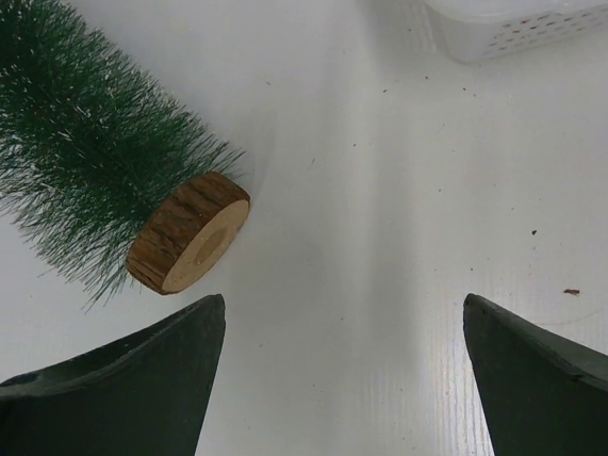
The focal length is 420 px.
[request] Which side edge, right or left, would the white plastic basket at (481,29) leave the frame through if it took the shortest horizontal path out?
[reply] Right.
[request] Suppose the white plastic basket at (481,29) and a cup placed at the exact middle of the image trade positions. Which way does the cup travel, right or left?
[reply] Right.
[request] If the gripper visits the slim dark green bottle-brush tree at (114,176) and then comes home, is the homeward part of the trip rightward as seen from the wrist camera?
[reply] Yes.
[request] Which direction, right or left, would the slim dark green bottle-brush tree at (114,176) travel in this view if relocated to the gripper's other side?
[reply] Right.
